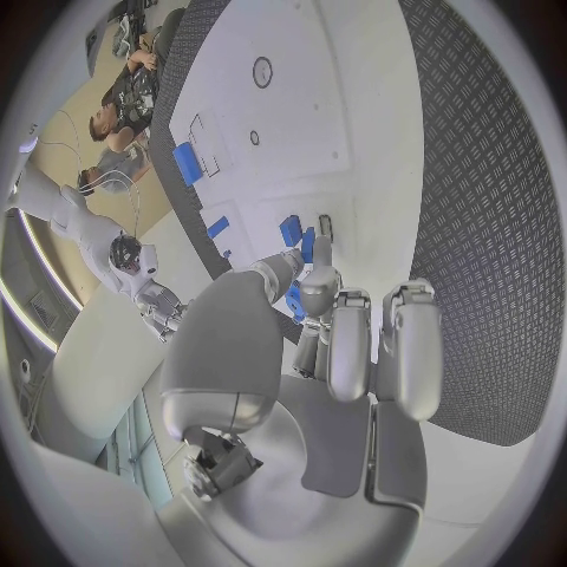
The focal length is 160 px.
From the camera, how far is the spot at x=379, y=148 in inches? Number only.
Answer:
3.1
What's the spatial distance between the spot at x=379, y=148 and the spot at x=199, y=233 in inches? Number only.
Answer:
19.9
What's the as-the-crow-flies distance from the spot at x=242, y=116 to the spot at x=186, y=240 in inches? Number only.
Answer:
58.8
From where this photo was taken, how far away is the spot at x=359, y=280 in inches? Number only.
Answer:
6.0
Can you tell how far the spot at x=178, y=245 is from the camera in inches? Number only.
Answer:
50.0
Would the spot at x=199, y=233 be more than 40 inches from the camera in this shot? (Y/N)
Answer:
N
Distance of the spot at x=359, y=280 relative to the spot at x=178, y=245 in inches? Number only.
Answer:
61.8
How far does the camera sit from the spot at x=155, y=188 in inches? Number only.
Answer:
38.7
